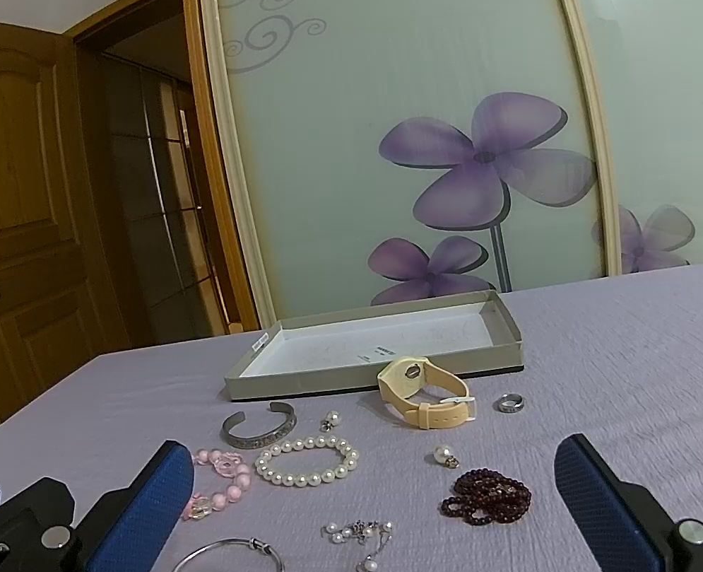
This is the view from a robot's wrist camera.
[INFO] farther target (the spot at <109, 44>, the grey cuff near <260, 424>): The spot at <109, 44>.
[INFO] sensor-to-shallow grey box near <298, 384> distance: 0.409 m.
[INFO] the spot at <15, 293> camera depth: 1.207 m.
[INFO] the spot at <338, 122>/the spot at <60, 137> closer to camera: The spot at <338, 122>.
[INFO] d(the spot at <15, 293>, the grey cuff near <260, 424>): 1.391 m.
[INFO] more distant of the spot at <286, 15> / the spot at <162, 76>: The spot at <162, 76>.
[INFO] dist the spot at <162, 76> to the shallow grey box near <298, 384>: 3.027 m.
